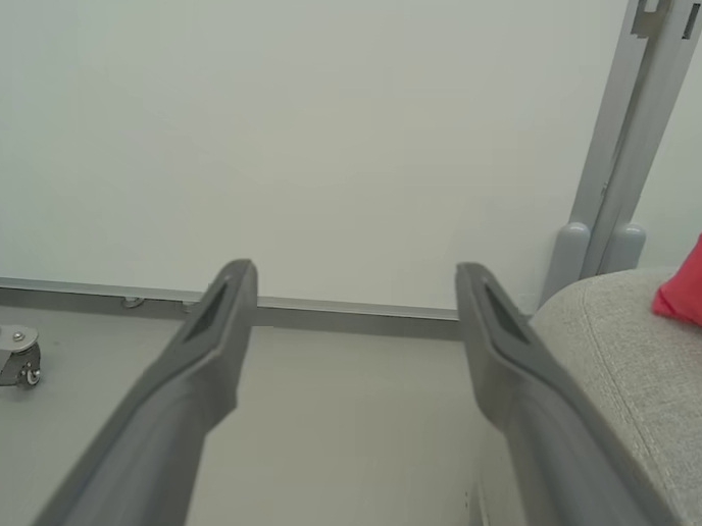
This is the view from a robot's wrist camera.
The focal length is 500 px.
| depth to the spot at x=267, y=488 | 52cm. |
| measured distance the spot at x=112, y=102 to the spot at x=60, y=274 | 29cm. |
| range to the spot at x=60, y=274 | 73cm. |
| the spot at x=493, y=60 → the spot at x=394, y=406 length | 40cm. |
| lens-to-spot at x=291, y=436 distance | 58cm. |
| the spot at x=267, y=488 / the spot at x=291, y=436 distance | 7cm. |
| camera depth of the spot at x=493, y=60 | 52cm. |
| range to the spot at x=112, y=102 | 59cm. |
